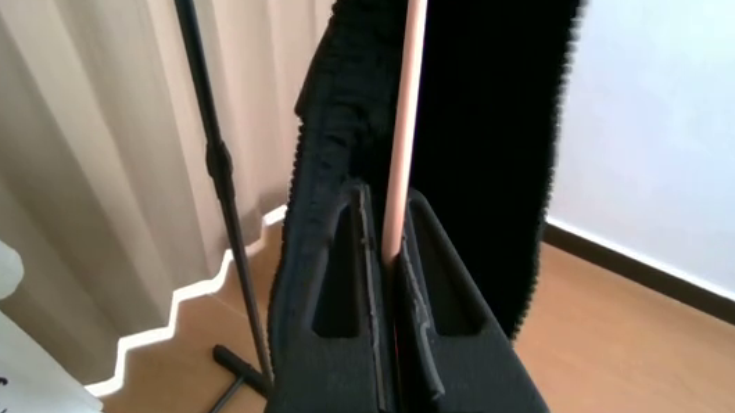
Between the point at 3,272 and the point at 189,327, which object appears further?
the point at 189,327

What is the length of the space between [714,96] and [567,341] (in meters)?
0.759

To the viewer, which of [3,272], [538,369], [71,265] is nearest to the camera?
[3,272]

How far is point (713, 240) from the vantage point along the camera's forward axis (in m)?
1.351

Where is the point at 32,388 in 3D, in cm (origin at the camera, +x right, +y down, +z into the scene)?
(-41.8, 22.8, 52.2)

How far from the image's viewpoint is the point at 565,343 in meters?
1.366

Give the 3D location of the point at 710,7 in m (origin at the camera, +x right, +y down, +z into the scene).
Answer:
(0.772, -0.449, 1.059)

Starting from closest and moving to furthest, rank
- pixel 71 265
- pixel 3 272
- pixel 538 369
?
1. pixel 3 272
2. pixel 71 265
3. pixel 538 369

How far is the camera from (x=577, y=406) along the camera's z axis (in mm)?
1223

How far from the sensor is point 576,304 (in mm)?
1474

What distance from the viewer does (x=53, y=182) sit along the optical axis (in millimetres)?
795

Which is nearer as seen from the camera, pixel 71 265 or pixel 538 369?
pixel 71 265

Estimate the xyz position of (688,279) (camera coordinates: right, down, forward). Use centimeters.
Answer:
(101.4, 23.2, 145.4)

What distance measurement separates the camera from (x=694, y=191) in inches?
51.28

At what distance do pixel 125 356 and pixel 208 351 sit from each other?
0.231 metres

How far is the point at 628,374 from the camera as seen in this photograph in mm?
1294

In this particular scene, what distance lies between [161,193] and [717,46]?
1344 millimetres

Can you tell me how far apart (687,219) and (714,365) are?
0.427 metres

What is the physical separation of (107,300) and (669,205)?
5.178ft

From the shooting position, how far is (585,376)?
129.0 cm

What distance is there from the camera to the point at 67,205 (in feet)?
2.768

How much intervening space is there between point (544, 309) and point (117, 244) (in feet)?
4.121

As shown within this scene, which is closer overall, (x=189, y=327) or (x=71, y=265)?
(x=71, y=265)
